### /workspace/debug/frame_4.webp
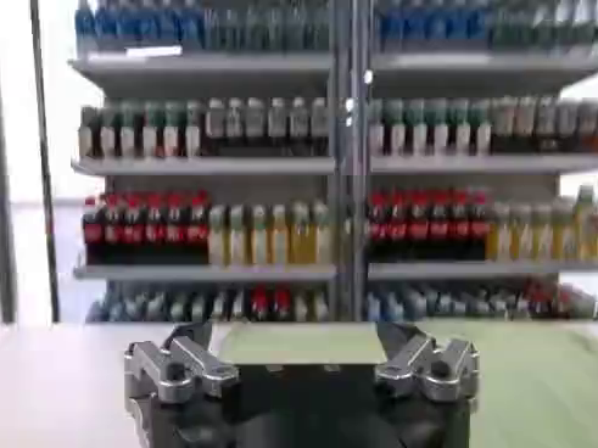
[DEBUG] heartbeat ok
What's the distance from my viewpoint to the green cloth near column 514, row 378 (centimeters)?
roughly 50 centimeters
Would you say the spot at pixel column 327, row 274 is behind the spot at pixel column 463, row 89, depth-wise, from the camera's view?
no
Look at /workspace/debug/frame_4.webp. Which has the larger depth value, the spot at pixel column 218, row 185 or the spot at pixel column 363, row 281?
the spot at pixel column 218, row 185
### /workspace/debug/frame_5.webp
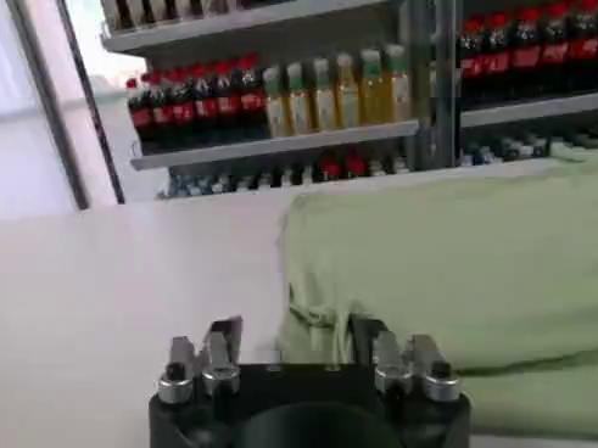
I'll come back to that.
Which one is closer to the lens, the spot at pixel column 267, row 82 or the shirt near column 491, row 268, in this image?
the shirt near column 491, row 268
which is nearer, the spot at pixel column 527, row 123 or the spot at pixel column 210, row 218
the spot at pixel column 210, row 218
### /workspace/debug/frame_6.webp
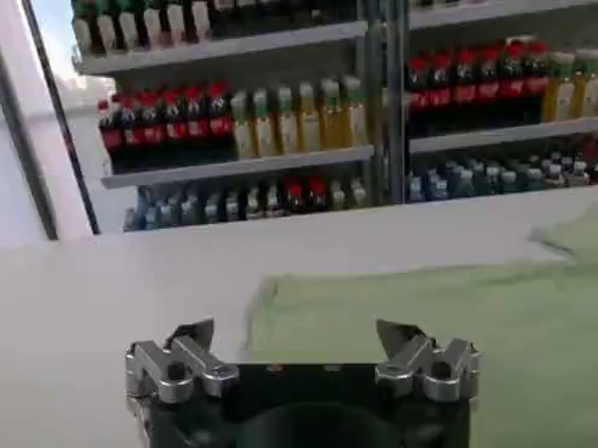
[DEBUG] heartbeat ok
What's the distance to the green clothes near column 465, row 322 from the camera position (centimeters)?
roughly 36 centimeters
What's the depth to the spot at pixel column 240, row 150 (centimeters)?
roughly 130 centimeters
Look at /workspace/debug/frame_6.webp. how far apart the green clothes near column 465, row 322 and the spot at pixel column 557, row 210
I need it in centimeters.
roughly 30 centimeters
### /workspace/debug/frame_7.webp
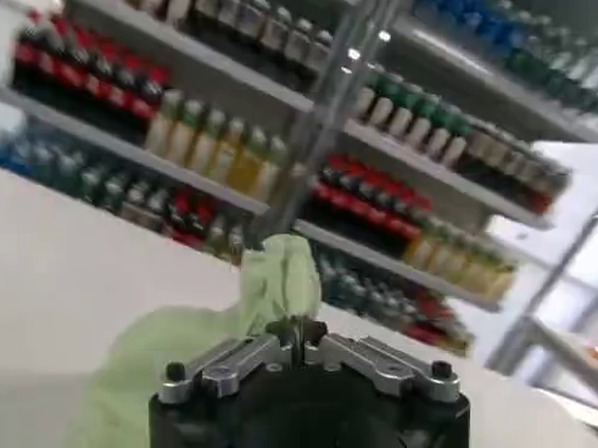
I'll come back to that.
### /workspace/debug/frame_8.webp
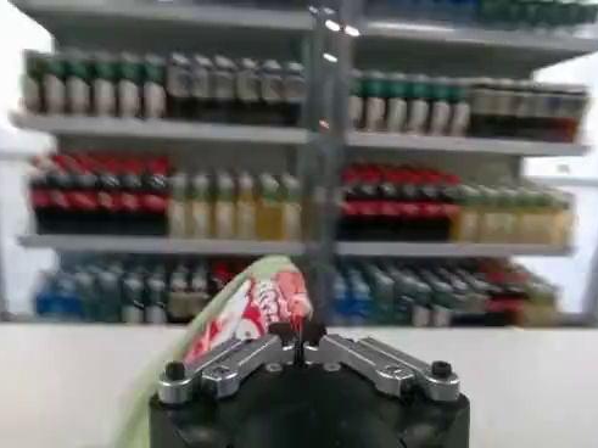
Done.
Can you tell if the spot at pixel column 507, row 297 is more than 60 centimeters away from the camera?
yes
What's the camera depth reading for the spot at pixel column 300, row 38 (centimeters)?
roughly 131 centimeters
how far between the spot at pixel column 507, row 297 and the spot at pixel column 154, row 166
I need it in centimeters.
roughly 133 centimeters
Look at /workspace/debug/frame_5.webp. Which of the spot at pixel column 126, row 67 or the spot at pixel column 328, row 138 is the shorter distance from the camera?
the spot at pixel column 328, row 138
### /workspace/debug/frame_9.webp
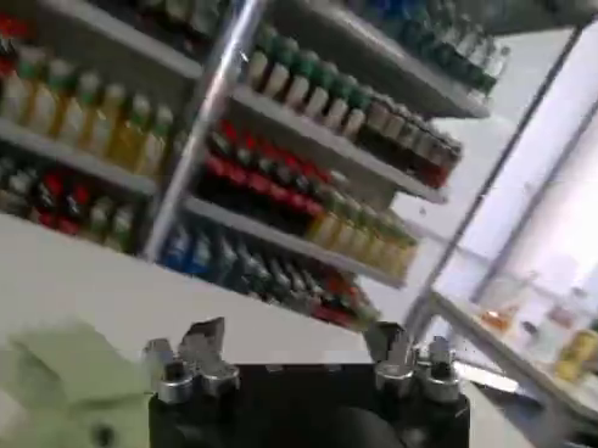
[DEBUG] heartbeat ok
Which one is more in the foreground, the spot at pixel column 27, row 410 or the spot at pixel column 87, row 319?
the spot at pixel column 27, row 410
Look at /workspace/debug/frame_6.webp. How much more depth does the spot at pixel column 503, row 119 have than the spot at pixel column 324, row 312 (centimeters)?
roughly 94 centimeters
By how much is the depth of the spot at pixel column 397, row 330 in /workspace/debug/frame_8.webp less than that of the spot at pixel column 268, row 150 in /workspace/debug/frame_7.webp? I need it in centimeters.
69 centimeters
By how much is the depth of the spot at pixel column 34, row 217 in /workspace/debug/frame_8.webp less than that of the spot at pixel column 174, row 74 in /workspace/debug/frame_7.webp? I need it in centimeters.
26 centimeters
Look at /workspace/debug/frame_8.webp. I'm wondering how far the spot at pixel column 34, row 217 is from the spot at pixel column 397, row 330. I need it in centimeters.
roughly 114 centimeters
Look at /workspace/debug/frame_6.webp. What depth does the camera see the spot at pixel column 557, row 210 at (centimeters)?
roughly 55 centimeters
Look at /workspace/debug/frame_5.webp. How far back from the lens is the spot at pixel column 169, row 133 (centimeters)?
roughly 125 centimeters
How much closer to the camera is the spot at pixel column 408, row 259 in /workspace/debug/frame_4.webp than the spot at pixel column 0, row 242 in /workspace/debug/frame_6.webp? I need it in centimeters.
62 centimeters
